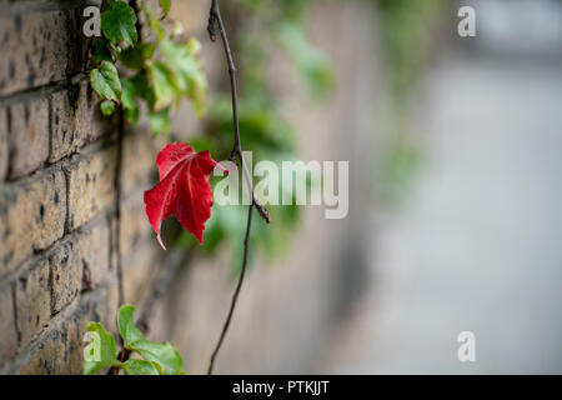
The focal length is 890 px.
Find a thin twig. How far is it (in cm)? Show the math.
Position in the image: (236, 290)
Edge pixels: (210, 374), (252, 204)
Size in pixels = sqrt((252 - 210)**2 + (374 - 204)**2) = 175 px
Real size ~ 11.2 cm
Distance = focal length * real size / size in pixels = 890 * 11.2 / 175 = 57.0 cm
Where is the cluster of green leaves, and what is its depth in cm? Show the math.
Position in the image: (135, 346)
Edge pixels: (86, 329), (181, 363)
Size in pixels = sqrt((181 - 86)**2 + (363 - 329)**2) = 101 px
Real size ~ 6.3 cm
Distance = focal length * real size / size in pixels = 890 * 6.3 / 101 = 55.5 cm
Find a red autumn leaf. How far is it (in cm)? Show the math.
Position in the image: (181, 189)
Edge pixels: (165, 249), (187, 144)
Size in pixels = sqrt((187 - 165)**2 + (249 - 144)**2) = 107 px
Real size ~ 6.6 cm
Distance = focal length * real size / size in pixels = 890 * 6.6 / 107 = 54.9 cm
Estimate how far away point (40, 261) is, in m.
0.503
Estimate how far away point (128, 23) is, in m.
0.522
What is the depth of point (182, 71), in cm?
67.5
